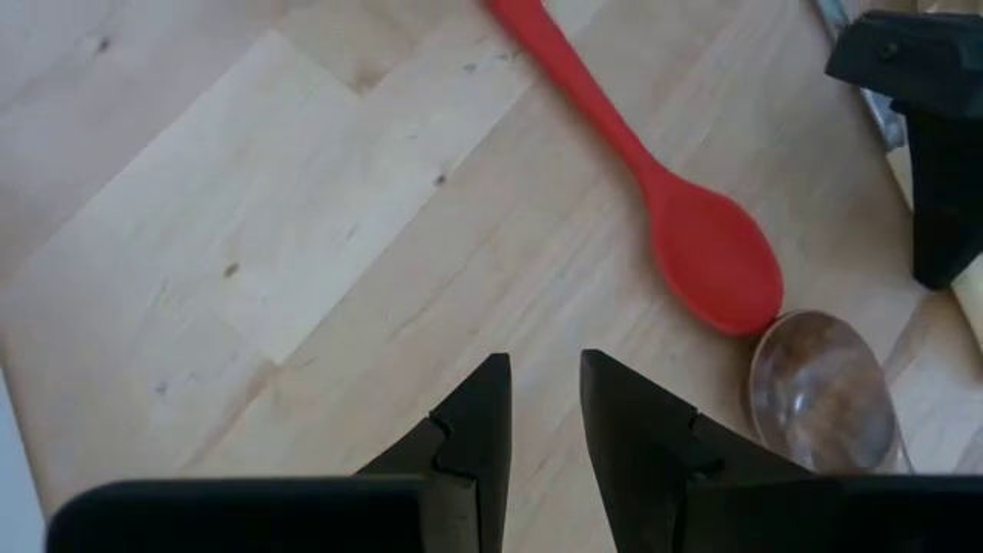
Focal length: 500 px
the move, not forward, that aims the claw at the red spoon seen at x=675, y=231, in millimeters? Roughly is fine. Move the gripper 58 mm to the right and 9 mm up.
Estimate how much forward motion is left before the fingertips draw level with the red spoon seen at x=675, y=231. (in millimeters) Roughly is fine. That'd be 89 mm.
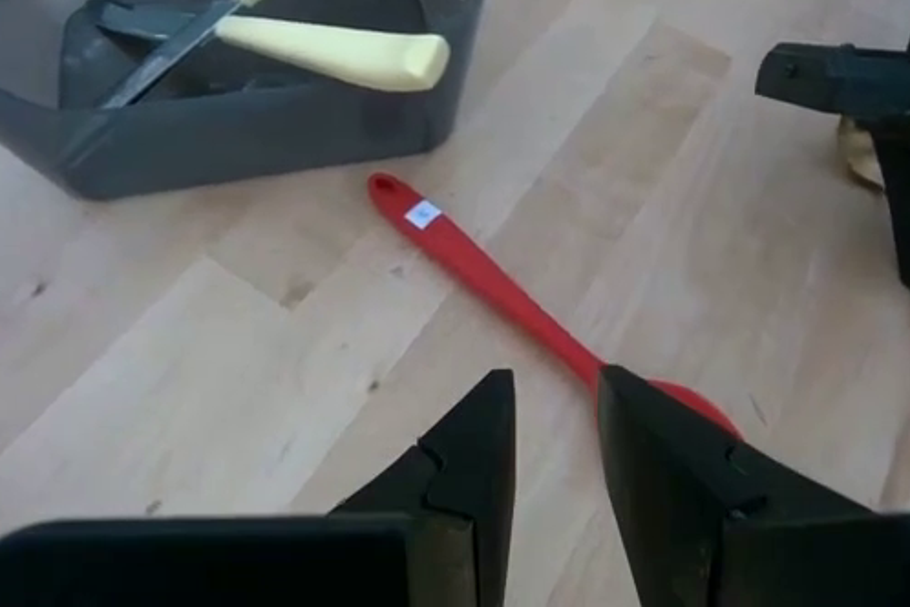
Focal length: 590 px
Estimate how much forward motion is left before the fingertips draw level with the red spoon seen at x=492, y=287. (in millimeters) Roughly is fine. That'd be 128 mm.
